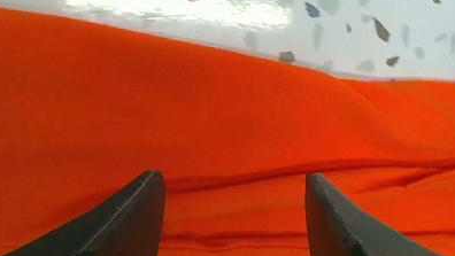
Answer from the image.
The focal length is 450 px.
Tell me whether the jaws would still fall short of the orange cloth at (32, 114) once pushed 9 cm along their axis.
No.
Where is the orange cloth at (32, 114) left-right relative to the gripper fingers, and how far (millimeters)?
93 mm to the left.
